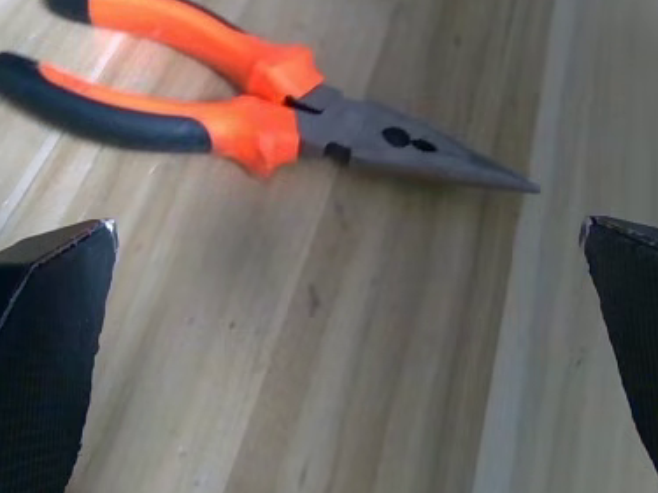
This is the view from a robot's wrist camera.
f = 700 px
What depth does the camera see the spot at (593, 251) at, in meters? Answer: That's 0.107 meters.
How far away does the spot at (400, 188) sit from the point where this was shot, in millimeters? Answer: About 208 millimeters from the camera.
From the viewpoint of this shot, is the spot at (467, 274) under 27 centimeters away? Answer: Yes
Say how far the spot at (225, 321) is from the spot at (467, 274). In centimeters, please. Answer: 7.0 centimeters or so.
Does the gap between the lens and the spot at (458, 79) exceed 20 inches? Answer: No
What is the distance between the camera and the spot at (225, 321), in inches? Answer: Depth: 7.1 inches.
